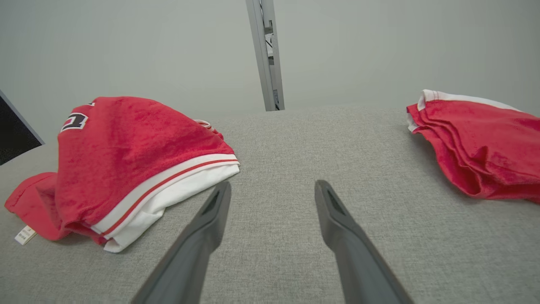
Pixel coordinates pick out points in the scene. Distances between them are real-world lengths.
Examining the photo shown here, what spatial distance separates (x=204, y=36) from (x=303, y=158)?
54.6 centimetres

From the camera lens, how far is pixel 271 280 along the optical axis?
6.02 inches

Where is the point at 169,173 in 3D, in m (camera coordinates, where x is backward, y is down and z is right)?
(-0.221, 0.005, -0.107)

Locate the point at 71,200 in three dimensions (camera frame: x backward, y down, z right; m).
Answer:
(-0.159, 0.026, -0.155)

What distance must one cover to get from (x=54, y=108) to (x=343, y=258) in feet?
3.62

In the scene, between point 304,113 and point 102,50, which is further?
point 102,50

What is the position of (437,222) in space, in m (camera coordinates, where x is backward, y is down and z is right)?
(-0.169, 0.045, 0.140)

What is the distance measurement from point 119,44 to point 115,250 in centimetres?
69.7

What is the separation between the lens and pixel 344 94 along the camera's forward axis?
0.66 metres

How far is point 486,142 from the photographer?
0.610 feet

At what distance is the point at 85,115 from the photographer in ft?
0.64

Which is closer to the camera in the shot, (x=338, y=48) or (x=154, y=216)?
(x=154, y=216)

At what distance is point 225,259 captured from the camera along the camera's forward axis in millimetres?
170

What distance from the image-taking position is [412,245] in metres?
0.16

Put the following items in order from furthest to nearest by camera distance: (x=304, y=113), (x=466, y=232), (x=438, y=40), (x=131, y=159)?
(x=438, y=40) > (x=304, y=113) > (x=131, y=159) > (x=466, y=232)

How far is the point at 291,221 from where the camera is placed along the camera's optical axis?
18.8 centimetres

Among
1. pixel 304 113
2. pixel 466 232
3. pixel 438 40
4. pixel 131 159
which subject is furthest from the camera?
pixel 438 40

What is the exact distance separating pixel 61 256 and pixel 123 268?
82mm

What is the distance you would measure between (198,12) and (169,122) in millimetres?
511

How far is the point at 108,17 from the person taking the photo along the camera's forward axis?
22.52 inches

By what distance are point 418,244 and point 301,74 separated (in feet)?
1.95

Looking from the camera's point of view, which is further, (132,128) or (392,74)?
(392,74)

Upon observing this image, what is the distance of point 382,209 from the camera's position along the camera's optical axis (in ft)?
0.60
